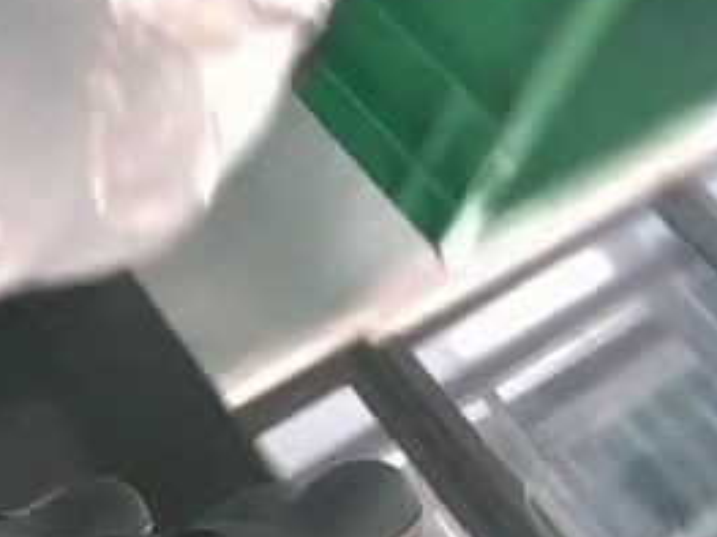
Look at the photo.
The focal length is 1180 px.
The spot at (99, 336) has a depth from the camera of 323 mm.
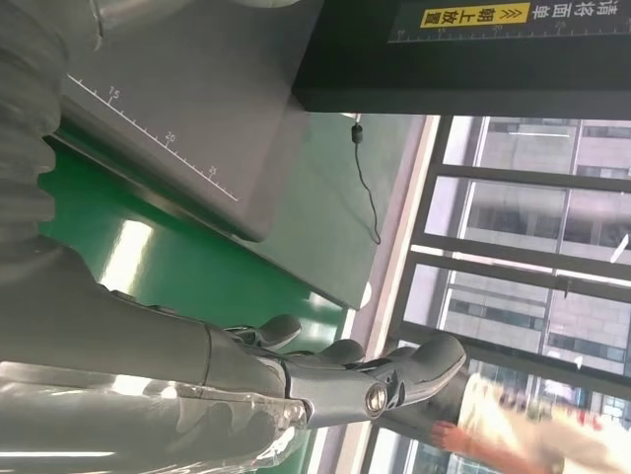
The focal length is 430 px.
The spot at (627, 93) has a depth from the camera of 280 mm.
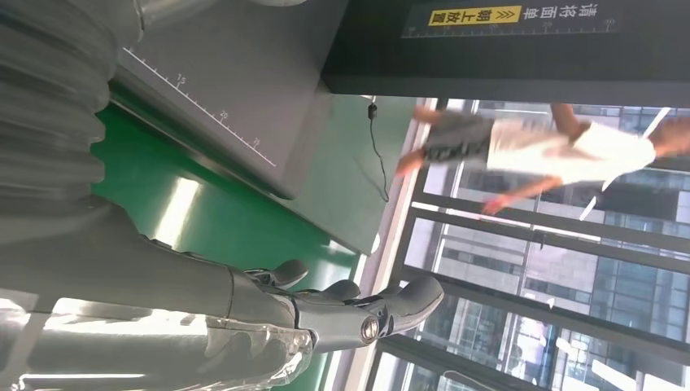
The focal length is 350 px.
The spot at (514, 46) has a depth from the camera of 323 mm.
